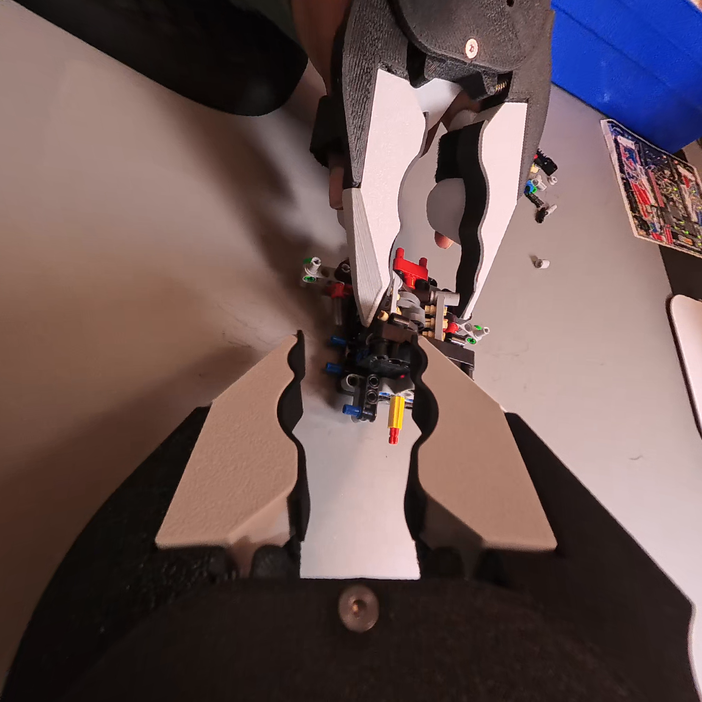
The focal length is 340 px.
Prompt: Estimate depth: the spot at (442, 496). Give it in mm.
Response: 68 millimeters

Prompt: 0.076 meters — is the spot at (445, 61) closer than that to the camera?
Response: nope

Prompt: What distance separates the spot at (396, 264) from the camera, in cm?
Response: 19.7 centimeters

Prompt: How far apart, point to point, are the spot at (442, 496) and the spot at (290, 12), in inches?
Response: 8.9 inches

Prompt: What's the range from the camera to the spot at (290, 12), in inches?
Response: 6.9 inches

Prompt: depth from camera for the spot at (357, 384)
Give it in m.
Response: 0.175 meters

